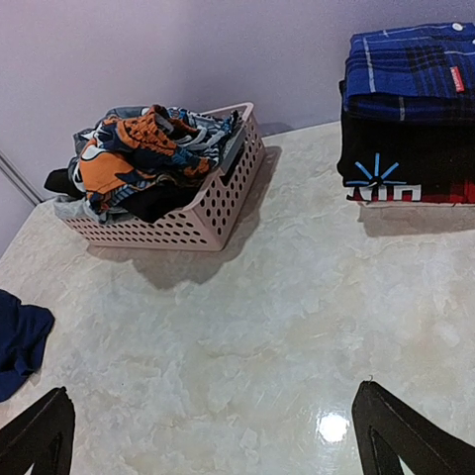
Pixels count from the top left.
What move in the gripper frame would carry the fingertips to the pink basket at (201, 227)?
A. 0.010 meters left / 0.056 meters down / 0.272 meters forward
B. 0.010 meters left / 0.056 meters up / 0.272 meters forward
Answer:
A
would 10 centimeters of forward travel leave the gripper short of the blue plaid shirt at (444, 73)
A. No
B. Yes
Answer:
B
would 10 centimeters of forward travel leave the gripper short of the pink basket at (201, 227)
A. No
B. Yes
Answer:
B
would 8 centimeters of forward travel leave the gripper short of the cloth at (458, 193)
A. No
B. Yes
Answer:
B
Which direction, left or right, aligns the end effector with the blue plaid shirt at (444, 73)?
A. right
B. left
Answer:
A
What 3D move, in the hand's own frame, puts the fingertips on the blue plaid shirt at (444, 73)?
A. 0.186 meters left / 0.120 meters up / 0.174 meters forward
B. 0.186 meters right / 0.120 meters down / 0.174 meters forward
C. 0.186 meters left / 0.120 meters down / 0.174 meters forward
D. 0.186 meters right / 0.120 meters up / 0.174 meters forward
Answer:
D
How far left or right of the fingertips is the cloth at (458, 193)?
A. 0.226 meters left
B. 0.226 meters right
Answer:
B
